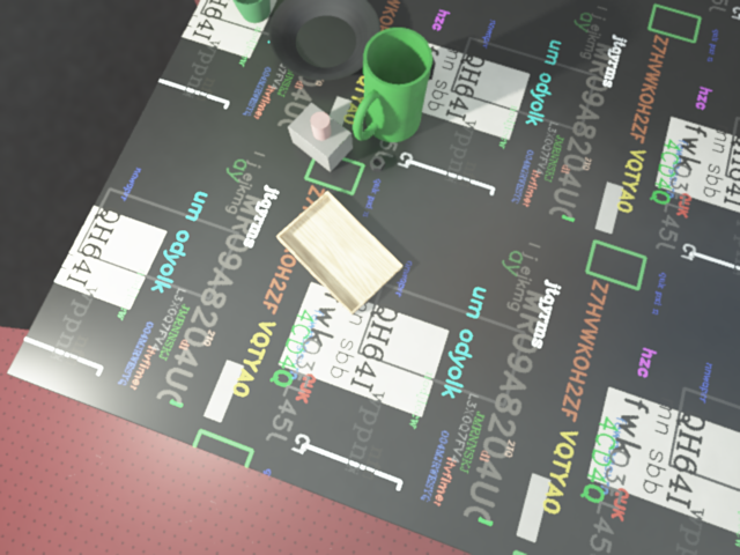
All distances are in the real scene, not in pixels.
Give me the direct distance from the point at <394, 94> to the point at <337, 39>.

185 mm

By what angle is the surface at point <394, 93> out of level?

89 degrees

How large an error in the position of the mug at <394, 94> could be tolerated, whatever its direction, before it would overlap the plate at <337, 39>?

32 mm

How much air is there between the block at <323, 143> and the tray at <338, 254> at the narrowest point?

30 mm

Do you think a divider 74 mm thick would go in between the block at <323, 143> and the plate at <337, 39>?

nope

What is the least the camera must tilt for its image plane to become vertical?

78 degrees

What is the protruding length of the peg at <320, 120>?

24 mm

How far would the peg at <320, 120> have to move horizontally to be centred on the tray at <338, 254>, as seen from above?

138 mm

